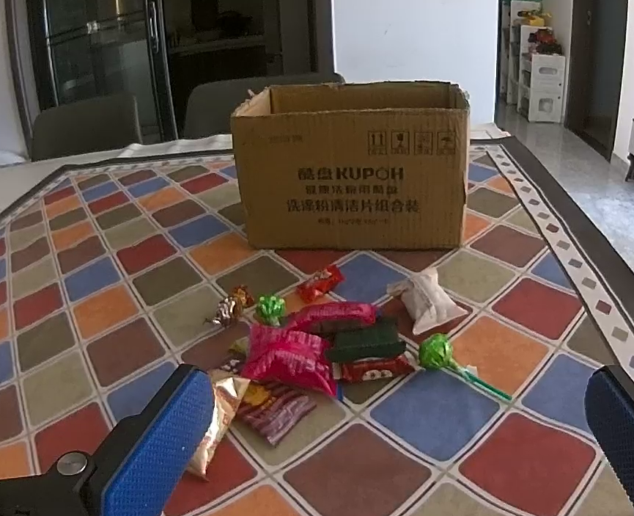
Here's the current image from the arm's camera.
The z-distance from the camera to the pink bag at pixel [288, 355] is 0.305 m.
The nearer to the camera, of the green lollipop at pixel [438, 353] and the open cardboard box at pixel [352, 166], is the green lollipop.
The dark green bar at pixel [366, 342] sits 0.309 m from the camera.
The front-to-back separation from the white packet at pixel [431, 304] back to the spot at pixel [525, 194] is 0.202 m.
